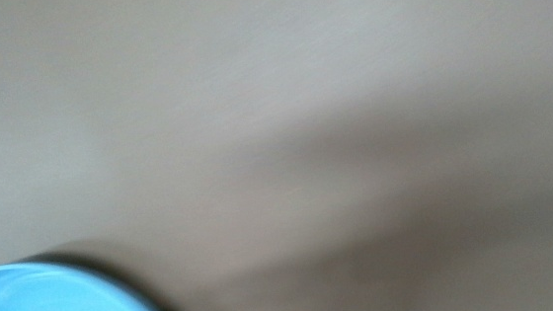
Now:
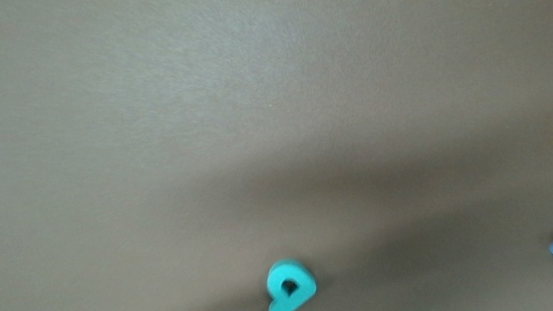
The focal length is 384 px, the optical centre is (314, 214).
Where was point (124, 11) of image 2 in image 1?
[479, 154]
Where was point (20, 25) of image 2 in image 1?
[397, 167]
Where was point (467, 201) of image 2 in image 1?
out of view
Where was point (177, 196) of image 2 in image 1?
[493, 290]
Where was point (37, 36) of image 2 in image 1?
[408, 174]
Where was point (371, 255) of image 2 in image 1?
out of view
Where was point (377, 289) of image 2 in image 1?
out of view
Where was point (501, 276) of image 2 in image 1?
out of view
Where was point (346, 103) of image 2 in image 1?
out of view
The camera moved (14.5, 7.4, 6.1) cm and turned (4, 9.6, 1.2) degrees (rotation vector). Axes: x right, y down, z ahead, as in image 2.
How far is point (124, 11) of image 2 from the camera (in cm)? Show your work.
Match in image 1: (479, 154)
Lens distortion: small
Corrected for the turn = (479, 154) rotated by (-4, -9.6, -1.2) degrees = (405, 181)
Disparity in x = 405 - 124 = 281 px
Pixels from centre = 405 - 314 = 91 px
Depth = (focal length * move right - pixels from centre * move ahead) / disparity = (384 * 14.5 - 91 * 6.1) / 281 = (5568 - 555.1) / 281 = 5012.9 / 281 = 17.8 cm
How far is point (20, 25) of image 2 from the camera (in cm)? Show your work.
Match in image 1: (397, 167)
Lens distortion: small
Corrected for the turn = (397, 167) rotated by (-4, -9.6, -1.2) degrees = (330, 194)
Disparity in x = 330 - 20 = 310 px
Pixels from centre = 330 - 314 = 16 px
Depth = (focal length * move right - pixels from centre * move ahead) / disparity = (384 * 14.5 - 16 * 6.1) / 310 = (5568 - 97.6) / 310 = 5470.4 / 310 = 17.6 cm
